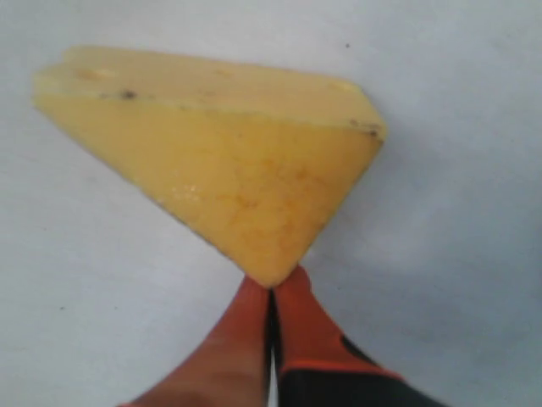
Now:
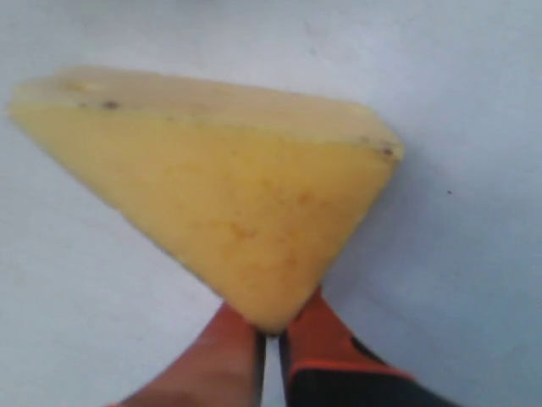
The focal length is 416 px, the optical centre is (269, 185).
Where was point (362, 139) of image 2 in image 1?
moved
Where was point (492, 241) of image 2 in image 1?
[411, 104]
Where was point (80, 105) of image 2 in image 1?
moved
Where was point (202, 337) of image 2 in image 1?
on the gripper
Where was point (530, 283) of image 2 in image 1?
[451, 147]
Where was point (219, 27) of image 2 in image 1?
out of view
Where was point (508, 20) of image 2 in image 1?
out of view
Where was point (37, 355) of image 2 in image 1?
out of view
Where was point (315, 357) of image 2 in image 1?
on the gripper
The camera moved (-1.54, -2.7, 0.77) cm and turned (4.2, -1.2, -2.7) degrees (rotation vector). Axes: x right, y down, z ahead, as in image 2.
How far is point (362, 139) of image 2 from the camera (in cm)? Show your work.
Same point in image 1: it moved, so can't triangulate
Depth by eye: about 6.7 cm
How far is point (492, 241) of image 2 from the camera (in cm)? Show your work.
Same point in image 1: (411, 104)
Lens distortion: small
Without the rotation = (411, 104) rotated by (-4.2, 1.2, 2.7) degrees = (422, 142)
Parallax in y = 142 - 241 = -99 px
Pixels from centre = 142 - 185 = -43 px
Depth = (focal length * move down - pixels from centre * move ahead) / parallax = (416 * (-2.7) - (-43) * 0.77) / (-99) = (-1123.2 - (-33.11)) / (-99) = -1090.09 / (-99) = 11.0 cm
